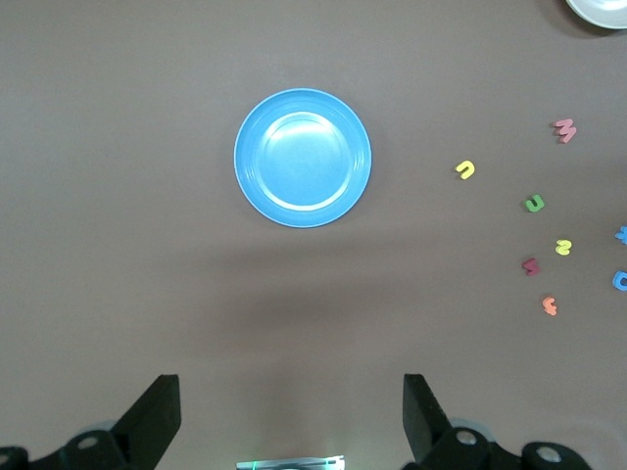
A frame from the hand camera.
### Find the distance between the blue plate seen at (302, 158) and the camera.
56.6 cm

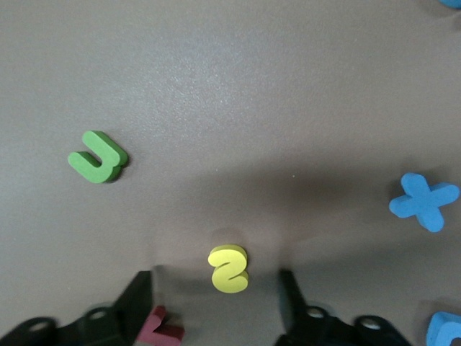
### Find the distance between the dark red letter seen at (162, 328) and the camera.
16.1 cm

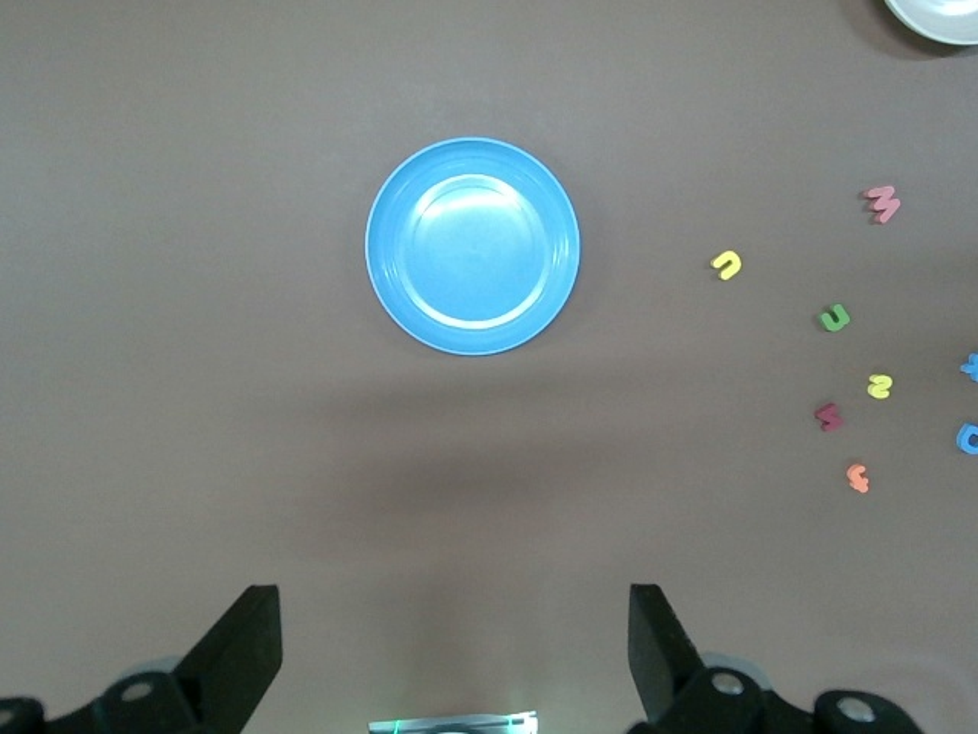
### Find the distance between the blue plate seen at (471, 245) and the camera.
56.5 cm

